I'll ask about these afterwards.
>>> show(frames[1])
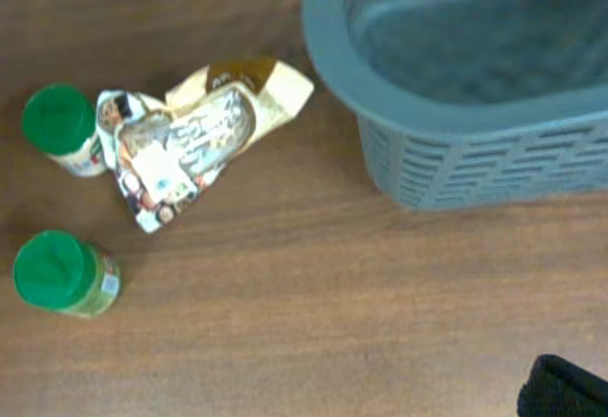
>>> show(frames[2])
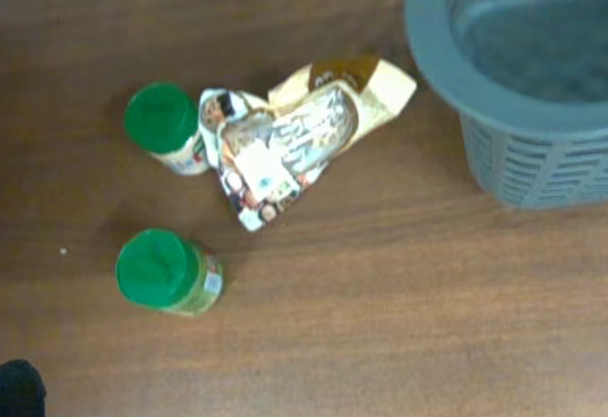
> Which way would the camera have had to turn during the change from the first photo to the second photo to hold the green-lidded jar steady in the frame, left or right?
right
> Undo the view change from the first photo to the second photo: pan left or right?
right
